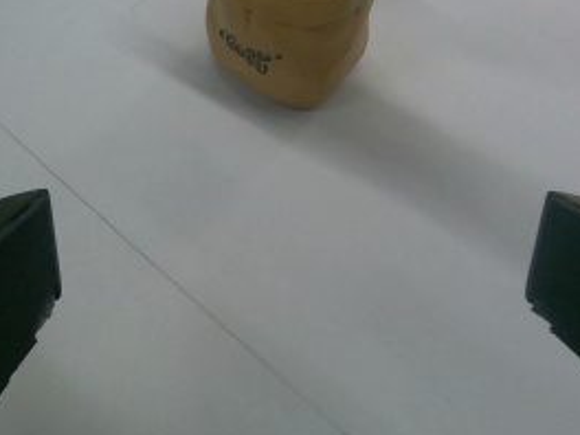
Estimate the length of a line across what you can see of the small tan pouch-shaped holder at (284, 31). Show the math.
Real size ≈ 7.8 cm
Edge pixels: (207, 14), (367, 14)
Size in pixels = 367 − 207 = 160 px
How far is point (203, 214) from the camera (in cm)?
22.6
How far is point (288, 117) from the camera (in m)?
0.25
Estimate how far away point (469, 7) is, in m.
0.28
